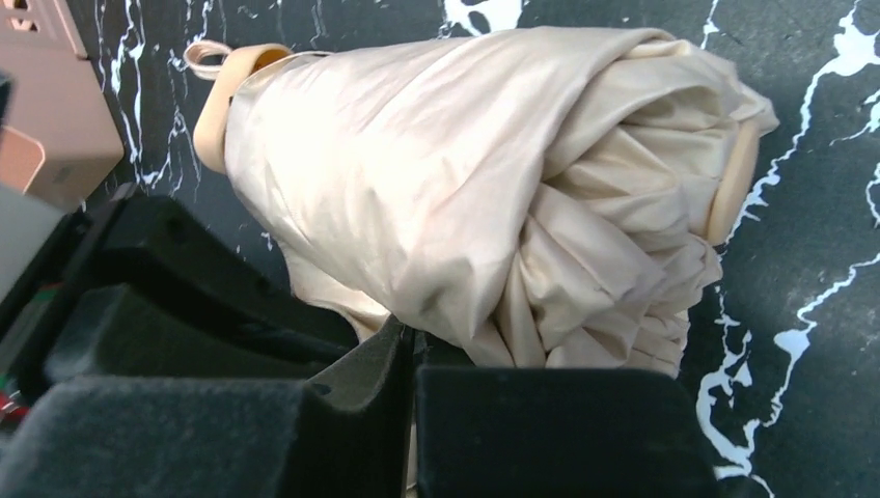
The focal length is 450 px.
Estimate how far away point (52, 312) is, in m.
0.098
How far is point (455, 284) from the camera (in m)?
0.077
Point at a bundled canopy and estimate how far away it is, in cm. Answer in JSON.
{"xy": [490, 182], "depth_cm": 7.4}
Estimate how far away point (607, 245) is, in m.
0.079
